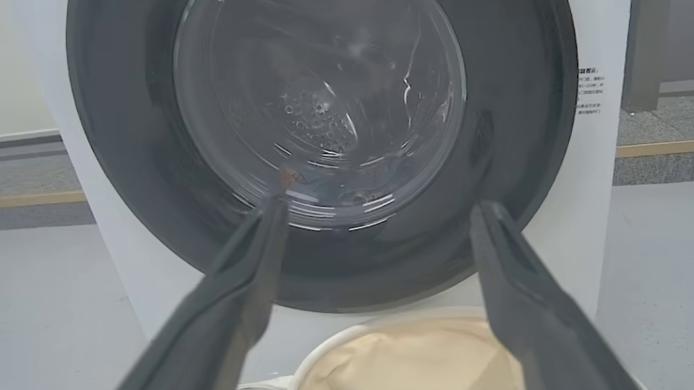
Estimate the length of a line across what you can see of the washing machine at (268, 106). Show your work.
True size ≈ 60.2 cm
Edge pixels: (50, 106), (617, 106)
Size in pixels = 617 - 50 = 567 px
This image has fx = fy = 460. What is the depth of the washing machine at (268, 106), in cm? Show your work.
Depth = focal length × true size / size in pixels = 460 × 60.2 / 567 = 48.8 cm
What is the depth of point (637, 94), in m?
1.422
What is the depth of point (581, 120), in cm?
46.8
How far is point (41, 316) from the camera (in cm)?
97.4
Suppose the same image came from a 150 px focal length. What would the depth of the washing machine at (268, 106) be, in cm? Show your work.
Depth = focal length × true size / size in pixels = 150 × 60.2 / 567 = 15.9 cm
